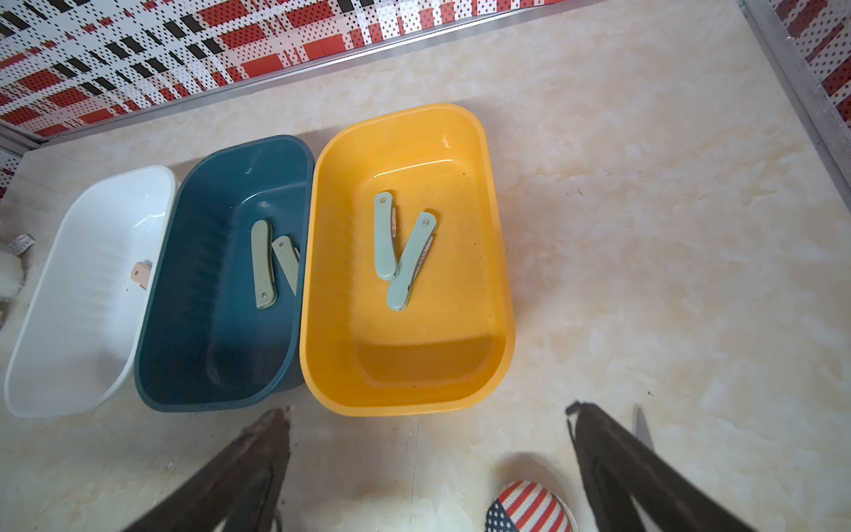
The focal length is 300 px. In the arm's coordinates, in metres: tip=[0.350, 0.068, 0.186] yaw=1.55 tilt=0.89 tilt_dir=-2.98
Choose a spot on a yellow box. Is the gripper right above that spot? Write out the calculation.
Yellow box: pixel (423, 359)
Going straight down, the gripper lands at: (474, 413)
Gap right in the image ≈ -0.043 m
Gap up in the image ≈ 0.041 m
Image right, in the arm's axes = (cos(yaw), sin(yaw)) = (cos(1.55), sin(1.55)) = (0.021, 1.000)
Image up, in the arm's axes = (-sin(yaw), cos(yaw)) = (-1.000, 0.021)
Move = gap right × image right + gap up × image up = -0.043 × (0.021, 1.000) + 0.041 × (-1.000, 0.021) = (-0.042, -0.042) m
New position = tip + move = (0.350, 0.068) + (-0.042, -0.042) = (0.308, 0.026) m
Length of the move = √((-0.042)² + (-0.042)²) = 0.059 m
Lined up (within 0.02 m)? 0.059 ≥ 0.02, so no
